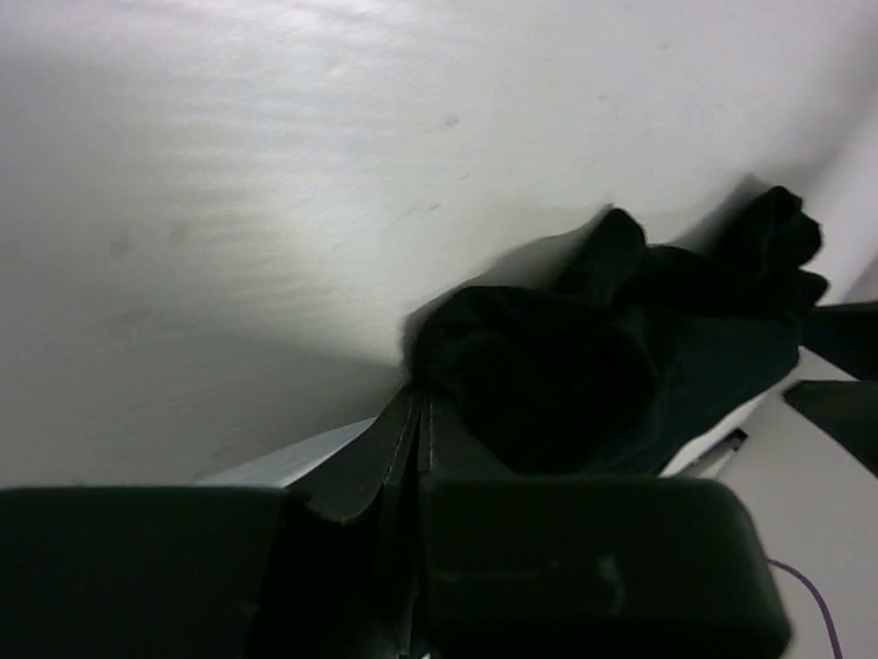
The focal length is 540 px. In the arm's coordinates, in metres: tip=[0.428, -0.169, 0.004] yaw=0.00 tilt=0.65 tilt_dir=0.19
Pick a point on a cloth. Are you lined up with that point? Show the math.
Cloth: pixel (593, 374)
Spot straight below the gripper: (414, 383)
Gap right in the picture ≈ 0.050 m
Gap up in the picture ≈ -0.009 m
Picture right, in the arm's axes = (cos(yaw), sin(yaw)) = (cos(0.00), sin(0.00)) = (1.000, 0.000)
Picture up, in the arm's axes = (-sin(yaw), cos(yaw)) = (0.000, 1.000)
Move = gap right × picture right + gap up × picture up = 0.050 × (1.000, 0.000) + (-0.009) × (0.000, 1.000) = (0.050, -0.009) m
Goal = tip + move = (0.428, -0.169) + (0.050, -0.009) = (0.478, -0.178) m
Length of the move = √(0.050² + (-0.009)²) = 0.051 m
Lined up (within 0.02 m)? 0.051 ≥ 0.02, so no
